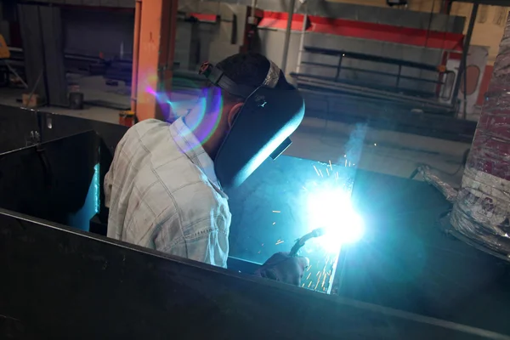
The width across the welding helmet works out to 0.3 meters.
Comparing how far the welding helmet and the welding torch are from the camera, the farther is the welding torch.
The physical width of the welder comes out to 0.5 meters.
